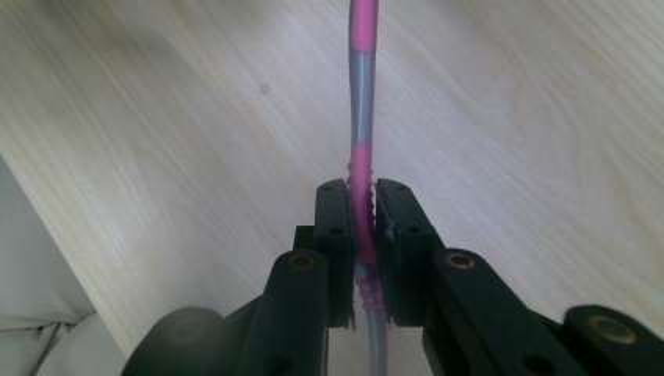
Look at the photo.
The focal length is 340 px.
How far does the camera sit from point 298,179? Tell me briefly. Answer: I'd estimate 7 in.
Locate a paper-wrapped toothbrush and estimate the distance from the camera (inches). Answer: I can't find the paper-wrapped toothbrush in this picture.
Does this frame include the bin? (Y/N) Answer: N
What's the distance from my viewpoint to the pink-and-grey toothbrush? Tell me briefly. Answer: I'd say 4 in.
